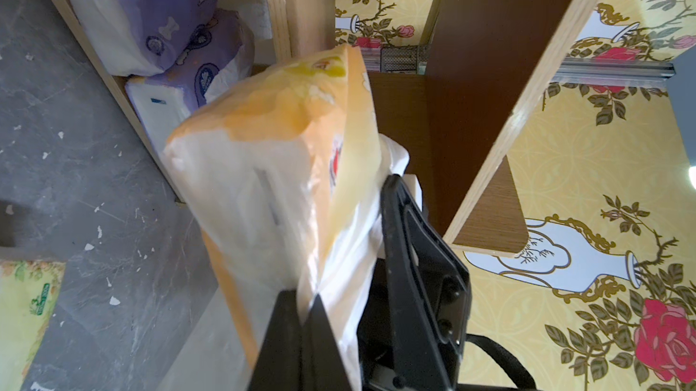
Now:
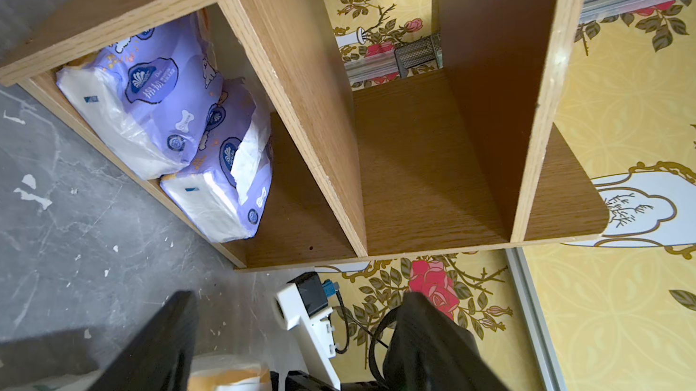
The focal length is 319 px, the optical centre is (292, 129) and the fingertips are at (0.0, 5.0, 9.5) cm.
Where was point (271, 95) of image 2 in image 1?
[273, 22]
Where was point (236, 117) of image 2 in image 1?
[220, 46]
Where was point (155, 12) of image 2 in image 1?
out of view
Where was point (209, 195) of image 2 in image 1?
[175, 113]
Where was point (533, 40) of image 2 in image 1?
[520, 65]
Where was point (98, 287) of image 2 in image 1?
[33, 167]
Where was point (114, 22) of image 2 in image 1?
out of view
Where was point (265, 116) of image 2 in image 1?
[250, 57]
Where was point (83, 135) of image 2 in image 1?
[54, 0]
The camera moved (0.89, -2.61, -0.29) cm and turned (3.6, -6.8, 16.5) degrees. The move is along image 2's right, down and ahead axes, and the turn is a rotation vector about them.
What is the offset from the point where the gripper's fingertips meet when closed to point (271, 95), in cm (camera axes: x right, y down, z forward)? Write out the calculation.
Match in image 1: (273, 22)
Lens distortion: small, but non-square pixels can throw off triangulation
Depth ≈ 19.5 cm
Right of the camera ≈ -1.3 cm
Down from the camera ≈ -1.9 cm
Offset = (right, down, depth) - fingertips = (-1.3, -1.9, 19.5) - (0.0, 5.0, 9.5) = (-1.3, -6.9, 10.0) cm
Between the fingers? no
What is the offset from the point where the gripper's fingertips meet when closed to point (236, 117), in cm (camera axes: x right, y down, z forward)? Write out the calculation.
Match in image 1: (220, 46)
Lens distortion: small, but non-square pixels can throw off triangulation
Depth ≈ 31.2 cm
Right of the camera = (x - centre x) · depth / focal length = (236 - 292) · 31.2 / 319 = -5.5 cm
Down from the camera = (y - centre y) · depth / focal length = (117 - 129) · 31.2 / 319 = -1.2 cm
Offset = (right, down, depth) - fingertips = (-5.5, -1.2, 31.2) - (0.0, 5.0, 9.5) = (-5.5, -6.2, 21.7) cm
Between the fingers? no
